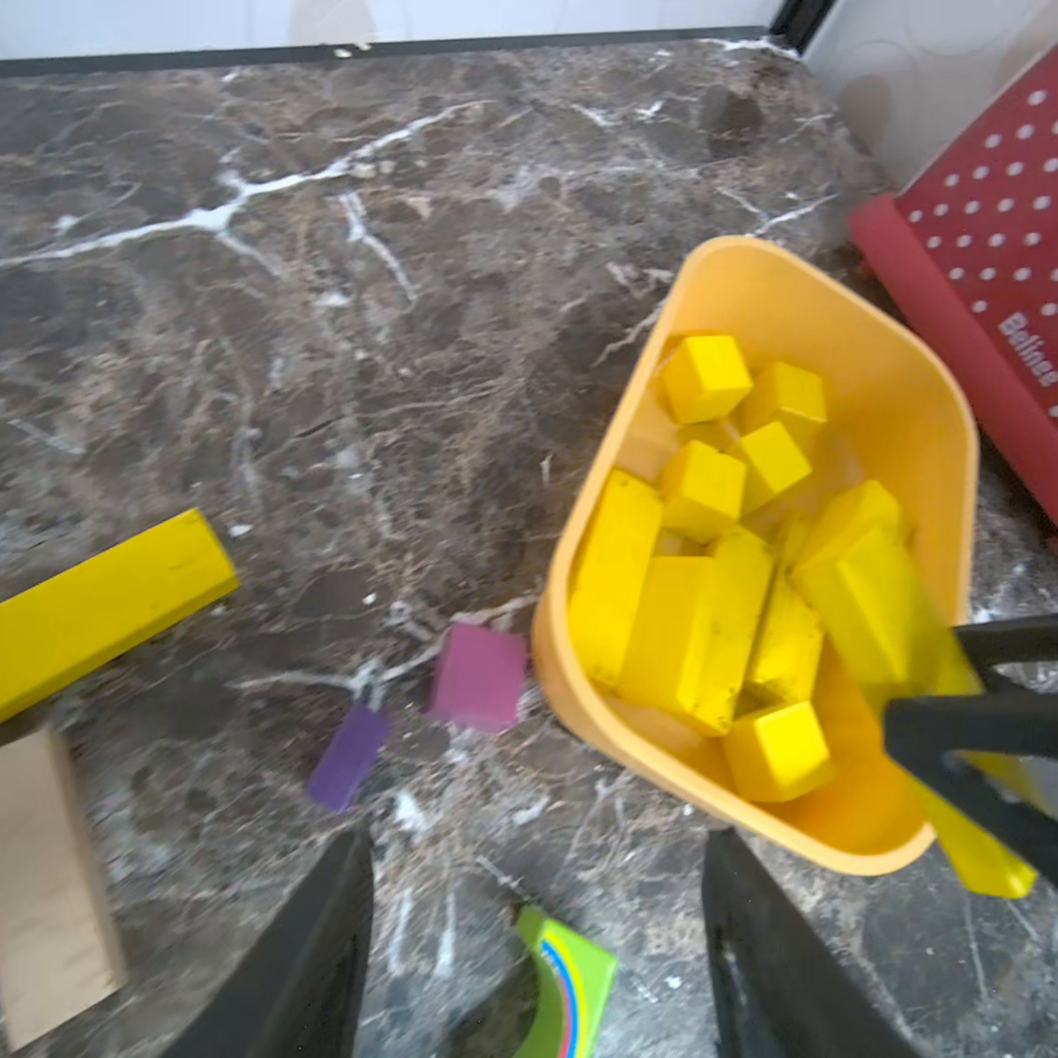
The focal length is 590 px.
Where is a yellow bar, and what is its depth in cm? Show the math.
Location: (17, 651)
Edges: (48, 581), (93, 670)
Span in the image = √((93 - 48)² + (670 - 581)²) = 100 px
Physical span ≈ 3.2 cm
Distance from the camera = focal length × physical span / span in the image = 590 × 3.2 / 100 = 18.9 cm
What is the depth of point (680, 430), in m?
0.318
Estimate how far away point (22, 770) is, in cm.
17.9
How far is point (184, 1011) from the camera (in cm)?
18.0
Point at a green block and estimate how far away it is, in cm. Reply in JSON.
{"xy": [575, 967], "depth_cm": 18.9}
